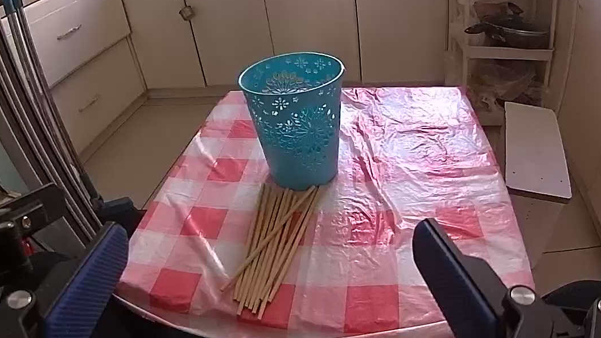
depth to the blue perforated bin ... 43cm.
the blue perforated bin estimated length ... 19cm.
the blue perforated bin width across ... 11cm.
